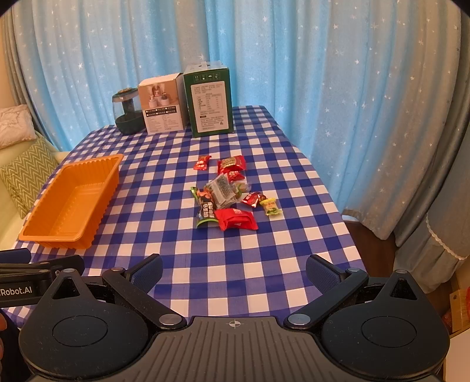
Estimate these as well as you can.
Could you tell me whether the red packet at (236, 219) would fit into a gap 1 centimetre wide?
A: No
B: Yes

A

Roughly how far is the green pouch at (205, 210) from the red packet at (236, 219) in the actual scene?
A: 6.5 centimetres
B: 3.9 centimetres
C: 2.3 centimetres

A

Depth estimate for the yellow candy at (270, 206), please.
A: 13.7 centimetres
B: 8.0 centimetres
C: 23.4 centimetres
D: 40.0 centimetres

D

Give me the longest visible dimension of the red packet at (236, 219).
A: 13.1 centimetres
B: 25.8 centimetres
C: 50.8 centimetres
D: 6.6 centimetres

D

